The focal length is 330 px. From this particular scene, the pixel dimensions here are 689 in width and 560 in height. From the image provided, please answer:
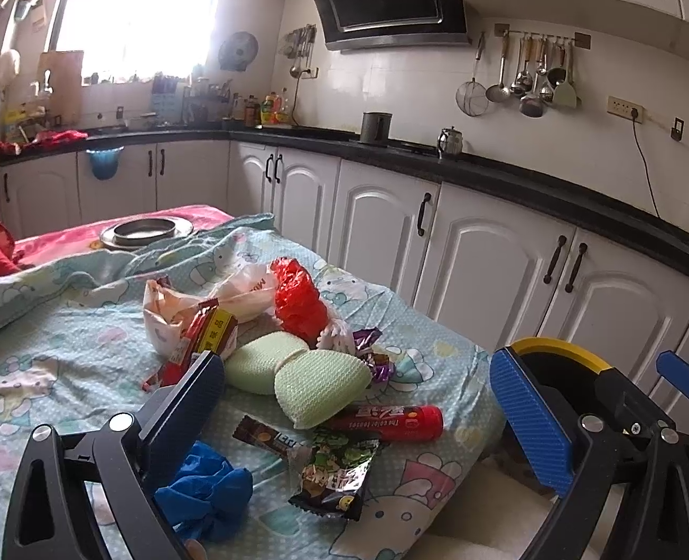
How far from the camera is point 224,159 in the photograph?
1.593m

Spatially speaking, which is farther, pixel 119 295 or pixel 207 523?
pixel 119 295

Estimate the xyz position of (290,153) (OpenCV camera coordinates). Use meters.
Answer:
(-0.226, -0.525, 1.273)

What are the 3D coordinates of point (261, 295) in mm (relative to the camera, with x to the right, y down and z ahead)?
(-94, 18, 360)

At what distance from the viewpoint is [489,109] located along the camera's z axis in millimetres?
1175

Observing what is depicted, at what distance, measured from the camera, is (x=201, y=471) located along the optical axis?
17.0 cm

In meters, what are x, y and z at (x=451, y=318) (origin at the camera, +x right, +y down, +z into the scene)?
(0.322, 0.119, 0.944)

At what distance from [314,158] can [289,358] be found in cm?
105.9

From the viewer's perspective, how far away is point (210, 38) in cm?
160.8

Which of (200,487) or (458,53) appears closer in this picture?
(200,487)

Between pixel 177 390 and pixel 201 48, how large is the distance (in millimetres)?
2379

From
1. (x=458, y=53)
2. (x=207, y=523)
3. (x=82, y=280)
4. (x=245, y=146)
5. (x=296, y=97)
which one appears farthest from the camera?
(x=296, y=97)

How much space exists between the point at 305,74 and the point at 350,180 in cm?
130.0

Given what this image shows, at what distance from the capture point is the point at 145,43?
4.418 ft

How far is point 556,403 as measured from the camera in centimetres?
7.5

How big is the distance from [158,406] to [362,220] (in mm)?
1053

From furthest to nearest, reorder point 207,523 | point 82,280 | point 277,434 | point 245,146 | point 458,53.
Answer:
point 245,146 → point 458,53 → point 82,280 → point 277,434 → point 207,523

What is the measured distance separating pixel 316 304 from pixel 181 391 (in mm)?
247

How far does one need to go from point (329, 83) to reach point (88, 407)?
2028 mm

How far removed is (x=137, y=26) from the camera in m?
1.251

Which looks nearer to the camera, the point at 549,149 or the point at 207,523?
the point at 207,523

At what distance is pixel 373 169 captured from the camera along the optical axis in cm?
100.9

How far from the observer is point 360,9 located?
4.156 ft
